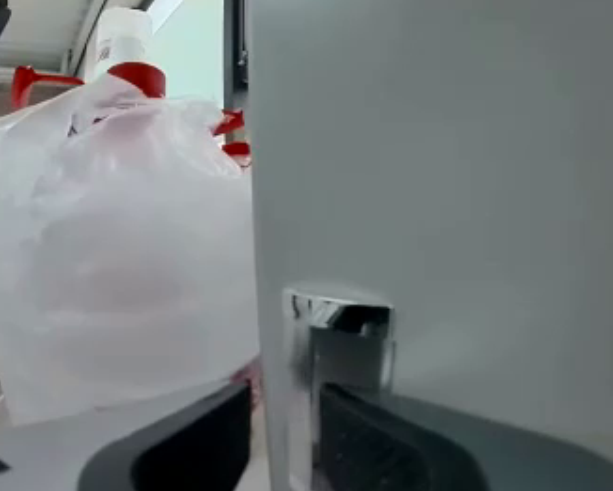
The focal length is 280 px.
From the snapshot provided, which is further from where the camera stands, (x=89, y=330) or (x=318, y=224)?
(x=89, y=330)

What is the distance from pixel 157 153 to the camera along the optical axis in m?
0.172

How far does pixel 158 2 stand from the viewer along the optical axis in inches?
77.21

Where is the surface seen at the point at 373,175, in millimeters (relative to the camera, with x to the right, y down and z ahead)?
(23, -24, 97)

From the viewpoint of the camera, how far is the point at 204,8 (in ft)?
4.817

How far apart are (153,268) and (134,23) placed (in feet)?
4.737

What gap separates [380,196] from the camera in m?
0.096

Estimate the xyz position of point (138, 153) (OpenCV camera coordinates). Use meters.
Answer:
(-0.110, -0.061, 0.165)

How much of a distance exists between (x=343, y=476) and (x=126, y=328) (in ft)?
0.472

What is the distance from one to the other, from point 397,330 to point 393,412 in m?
0.029

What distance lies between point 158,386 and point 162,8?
3017 millimetres

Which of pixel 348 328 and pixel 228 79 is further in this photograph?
pixel 228 79

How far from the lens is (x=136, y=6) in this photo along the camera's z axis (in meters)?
2.173

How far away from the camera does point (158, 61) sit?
75.86 inches

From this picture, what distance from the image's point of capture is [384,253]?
0.317ft

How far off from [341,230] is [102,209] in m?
0.145

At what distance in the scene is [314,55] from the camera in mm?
101

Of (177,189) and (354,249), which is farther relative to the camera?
(177,189)

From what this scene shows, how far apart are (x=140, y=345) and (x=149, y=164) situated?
0.380ft

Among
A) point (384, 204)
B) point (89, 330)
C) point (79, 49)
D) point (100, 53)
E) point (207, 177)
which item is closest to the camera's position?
point (384, 204)

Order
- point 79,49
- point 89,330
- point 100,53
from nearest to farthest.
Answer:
point 89,330
point 100,53
point 79,49

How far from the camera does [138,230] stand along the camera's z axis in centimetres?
15.9

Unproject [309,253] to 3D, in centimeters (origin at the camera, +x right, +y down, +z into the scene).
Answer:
(0.1, 0.3, 10.9)
